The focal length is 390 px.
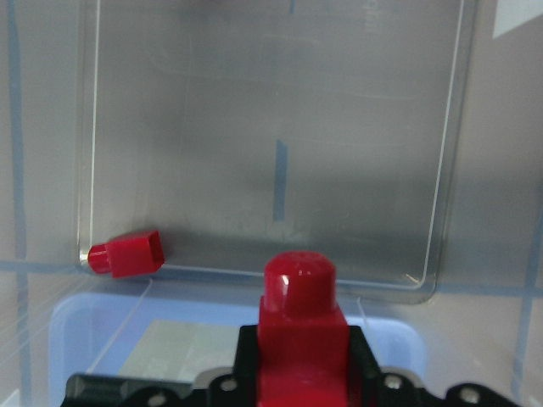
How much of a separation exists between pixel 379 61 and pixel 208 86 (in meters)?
0.136

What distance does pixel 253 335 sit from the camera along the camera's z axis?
0.147 meters

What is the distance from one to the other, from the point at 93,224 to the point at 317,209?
0.608 ft

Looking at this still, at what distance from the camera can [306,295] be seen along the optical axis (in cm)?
14.9

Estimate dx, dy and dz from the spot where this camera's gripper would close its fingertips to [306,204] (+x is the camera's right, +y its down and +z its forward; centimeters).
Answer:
(1.4, -5.7, 16.2)

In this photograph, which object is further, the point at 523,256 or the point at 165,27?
the point at 523,256

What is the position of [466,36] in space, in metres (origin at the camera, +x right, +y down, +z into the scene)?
(0.149, -0.130, 0.306)

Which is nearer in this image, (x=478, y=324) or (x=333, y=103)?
(x=333, y=103)

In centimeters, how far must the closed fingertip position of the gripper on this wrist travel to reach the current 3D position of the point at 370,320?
16.9

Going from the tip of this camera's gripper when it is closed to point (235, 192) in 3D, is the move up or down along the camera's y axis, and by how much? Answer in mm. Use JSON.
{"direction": "up", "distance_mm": 67}

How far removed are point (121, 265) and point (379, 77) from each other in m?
0.246

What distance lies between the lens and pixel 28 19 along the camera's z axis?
0.997ft

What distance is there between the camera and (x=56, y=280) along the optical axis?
32.9 centimetres

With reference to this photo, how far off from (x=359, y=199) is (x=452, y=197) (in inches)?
3.05

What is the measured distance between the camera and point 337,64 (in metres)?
0.309

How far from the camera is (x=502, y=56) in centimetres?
30.8

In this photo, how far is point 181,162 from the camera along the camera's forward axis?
31.8 cm

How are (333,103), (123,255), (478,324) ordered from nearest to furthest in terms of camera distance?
(123,255) → (333,103) → (478,324)

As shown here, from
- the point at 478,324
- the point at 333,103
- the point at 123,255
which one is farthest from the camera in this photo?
the point at 478,324

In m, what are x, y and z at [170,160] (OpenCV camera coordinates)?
(-0.084, -0.034, 0.318)

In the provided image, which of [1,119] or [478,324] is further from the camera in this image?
[478,324]

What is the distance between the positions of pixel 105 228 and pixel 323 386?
24.7cm

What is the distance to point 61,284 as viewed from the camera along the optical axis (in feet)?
1.079

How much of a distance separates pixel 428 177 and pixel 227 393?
26.4 centimetres

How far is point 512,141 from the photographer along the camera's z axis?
31.8 cm

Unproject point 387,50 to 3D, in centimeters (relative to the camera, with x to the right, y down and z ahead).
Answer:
(8.8, -12.0, 30.7)

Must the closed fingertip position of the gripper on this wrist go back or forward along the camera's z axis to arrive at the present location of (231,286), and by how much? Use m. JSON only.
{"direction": "forward", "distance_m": 0.166}
